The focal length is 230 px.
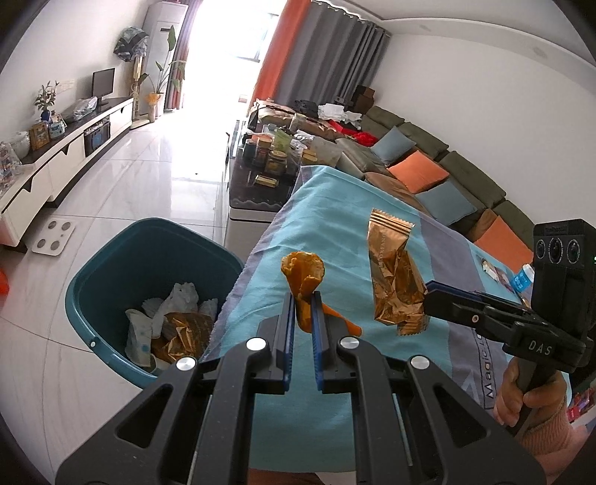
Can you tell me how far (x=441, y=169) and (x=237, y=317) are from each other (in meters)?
1.922

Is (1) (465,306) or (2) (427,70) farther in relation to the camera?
(2) (427,70)

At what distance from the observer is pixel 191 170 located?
5.104ft

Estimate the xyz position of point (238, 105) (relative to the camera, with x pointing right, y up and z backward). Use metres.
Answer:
(-0.985, 2.029, -2.954)

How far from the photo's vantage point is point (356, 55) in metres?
2.546

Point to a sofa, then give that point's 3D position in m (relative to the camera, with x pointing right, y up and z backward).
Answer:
(447,168), at (1.224, 0.608, -1.604)

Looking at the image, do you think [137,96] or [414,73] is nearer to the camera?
[137,96]

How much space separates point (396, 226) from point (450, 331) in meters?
0.171

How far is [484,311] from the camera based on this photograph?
11.8 centimetres

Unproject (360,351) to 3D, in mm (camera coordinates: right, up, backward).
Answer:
(20, -40, -74)

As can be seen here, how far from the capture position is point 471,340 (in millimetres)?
220

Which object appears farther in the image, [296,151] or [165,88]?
[165,88]

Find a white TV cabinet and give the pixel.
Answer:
[56, 160]

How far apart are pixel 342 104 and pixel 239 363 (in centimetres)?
352.7

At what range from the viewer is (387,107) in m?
2.568

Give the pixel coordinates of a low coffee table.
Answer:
(253, 194)

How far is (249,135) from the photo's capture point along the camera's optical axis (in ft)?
4.035

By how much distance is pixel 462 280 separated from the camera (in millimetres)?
310

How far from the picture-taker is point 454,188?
4.712ft

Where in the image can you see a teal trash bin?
[111, 261]

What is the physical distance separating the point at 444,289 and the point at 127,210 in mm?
1465
